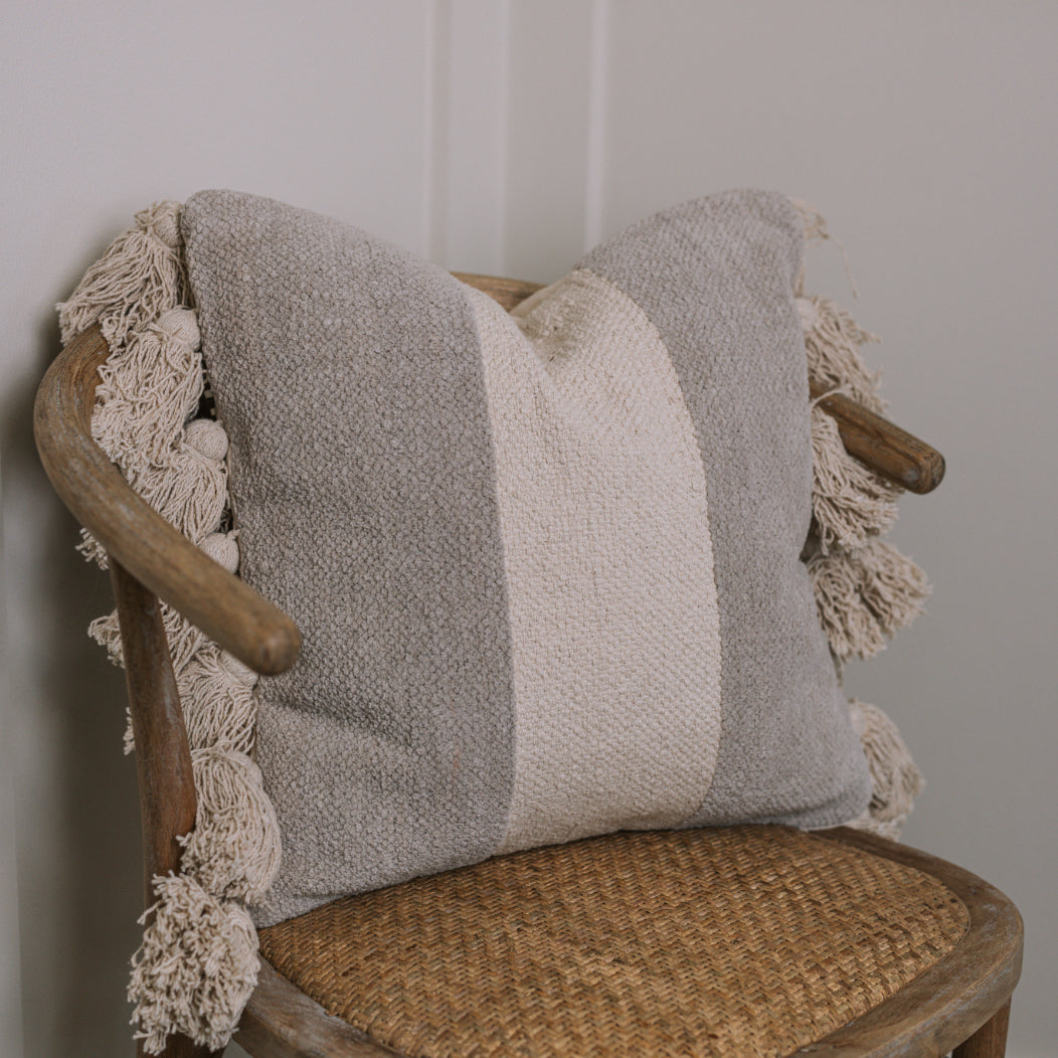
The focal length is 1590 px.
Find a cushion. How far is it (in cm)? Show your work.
Pixel: (525, 541)
Edge pixels: (277, 202), (668, 827)
Apparent size = √((668 - 277)² + (827 - 202)²) = 737 px
True size ≈ 47.8 cm
Depth = focal length × true size / apparent size = 1590 × 47.8 / 737 = 103.1 cm
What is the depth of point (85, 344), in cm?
101.4
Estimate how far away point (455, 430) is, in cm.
101.9
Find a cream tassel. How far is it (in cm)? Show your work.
Pixel: (230, 828)
Edge pixels: (222, 746), (240, 899)
Apparent size = √((240 - 222)² + (899 - 746)²) = 154 px
True size ≈ 9.4 cm
Depth = focal length × true size / apparent size = 1590 × 9.4 / 154 = 97.1 cm
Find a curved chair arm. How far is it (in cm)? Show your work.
Pixel: (846, 411)
Edge pixels: (456, 272), (942, 471)
Apparent size = √((942 - 456)² + (471 - 272)²) = 525 px
True size ≈ 38.9 cm
Depth = focal length × true size / apparent size = 1590 × 38.9 / 525 = 117.8 cm
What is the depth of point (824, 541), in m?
1.204
